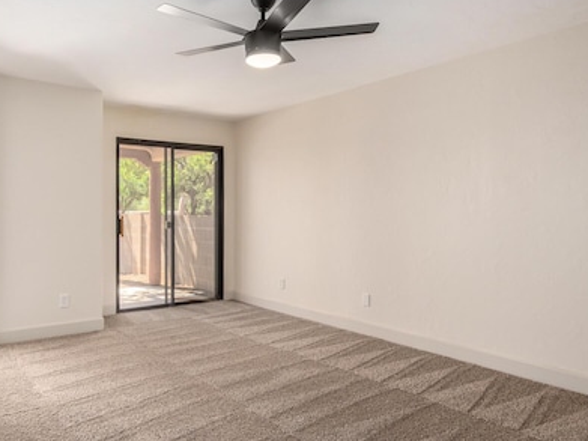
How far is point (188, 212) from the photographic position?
20.7ft

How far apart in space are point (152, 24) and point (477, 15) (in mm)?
2136

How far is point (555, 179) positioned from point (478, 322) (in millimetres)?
1266

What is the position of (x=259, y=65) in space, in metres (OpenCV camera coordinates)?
(-0.22, -0.95, 2.86)

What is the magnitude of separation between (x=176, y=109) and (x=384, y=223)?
2.83 metres

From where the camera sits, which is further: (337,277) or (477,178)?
(337,277)

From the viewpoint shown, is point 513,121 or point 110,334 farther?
point 110,334

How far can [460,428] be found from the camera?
9.94 ft

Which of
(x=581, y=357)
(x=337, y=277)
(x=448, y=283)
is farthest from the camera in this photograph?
(x=337, y=277)

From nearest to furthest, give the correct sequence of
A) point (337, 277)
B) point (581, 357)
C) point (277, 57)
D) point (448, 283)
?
point (277, 57) → point (581, 357) → point (448, 283) → point (337, 277)

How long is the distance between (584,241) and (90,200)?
4190mm

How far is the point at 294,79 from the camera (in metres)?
4.52

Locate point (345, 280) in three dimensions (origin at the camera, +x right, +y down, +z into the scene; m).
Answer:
(0.50, 0.62, 5.25)

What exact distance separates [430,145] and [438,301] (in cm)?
137

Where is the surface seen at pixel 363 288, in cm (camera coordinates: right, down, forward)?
(66, 67, 507)

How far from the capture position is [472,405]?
3384 mm

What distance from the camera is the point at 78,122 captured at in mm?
4571

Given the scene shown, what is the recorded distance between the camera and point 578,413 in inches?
131

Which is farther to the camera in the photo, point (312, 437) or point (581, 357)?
point (581, 357)

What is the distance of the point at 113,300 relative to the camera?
5519 millimetres

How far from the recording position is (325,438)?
2.78m

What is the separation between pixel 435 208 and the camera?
4462 millimetres

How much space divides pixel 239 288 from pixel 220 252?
566mm
